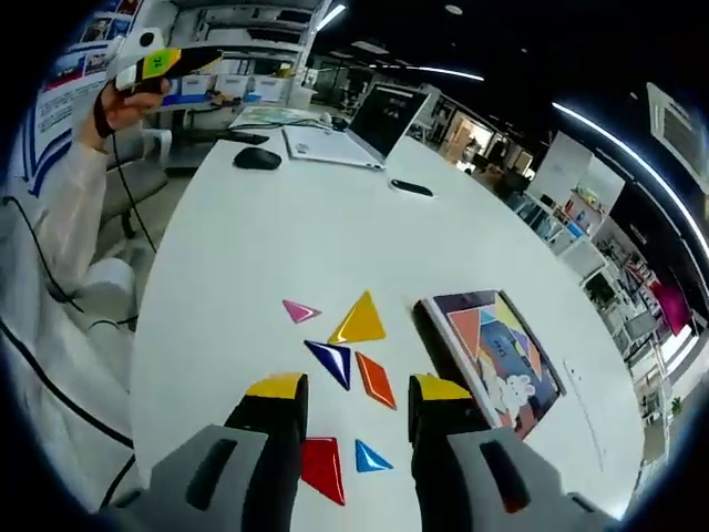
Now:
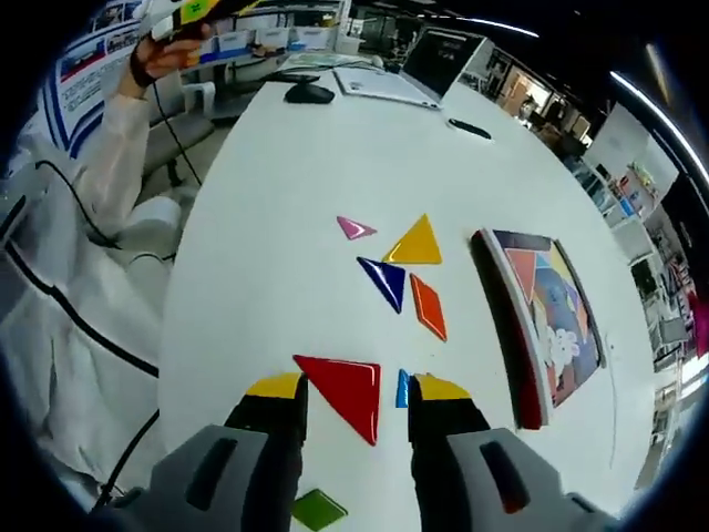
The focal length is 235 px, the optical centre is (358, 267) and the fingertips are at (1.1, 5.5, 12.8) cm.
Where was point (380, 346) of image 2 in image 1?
[334, 421]
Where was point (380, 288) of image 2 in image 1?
[328, 368]
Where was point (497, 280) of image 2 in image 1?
[441, 347]
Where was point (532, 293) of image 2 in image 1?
[477, 350]
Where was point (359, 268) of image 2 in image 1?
[307, 351]
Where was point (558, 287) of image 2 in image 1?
[506, 337]
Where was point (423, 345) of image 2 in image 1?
[375, 415]
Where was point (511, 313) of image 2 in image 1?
[457, 374]
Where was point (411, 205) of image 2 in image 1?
[353, 282]
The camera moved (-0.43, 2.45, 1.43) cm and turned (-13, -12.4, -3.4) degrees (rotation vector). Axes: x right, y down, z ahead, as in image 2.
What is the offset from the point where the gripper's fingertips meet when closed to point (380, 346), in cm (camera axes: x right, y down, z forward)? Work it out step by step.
In image 1: (334, 421)
Lens distortion: too large to triangulate
Depth by eye ≈ 15.9 cm
Right of the camera ≈ 1.5 cm
Down from the camera ≈ 5.5 cm
Offset = (right, down, depth) − fingertips = (1.5, 5.5, 15.9) − (1.1, 5.5, 12.8) = (0.4, 0.0, 3.1) cm
If I closed now, would that point be between the fingertips? no
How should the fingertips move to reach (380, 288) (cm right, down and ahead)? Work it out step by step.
In image 1: (328, 368)
Lens distortion: too large to triangulate
Depth by eye ≈ 18.3 cm
Right of the camera = (x − centre x) × depth ÷ focal length = (380 − 358) × 18.3 ÷ 235 = 1.7 cm
Down from the camera = (y − centre y) × depth ÷ focal length = (288 − 267) × 18.3 ÷ 235 = 1.6 cm
Offset = (right, down, depth) − fingertips = (1.7, 1.6, 18.3) − (1.1, 5.5, 12.8) = (0.6, -3.9, 5.5) cm
If I closed now, would that point be between the fingertips? no
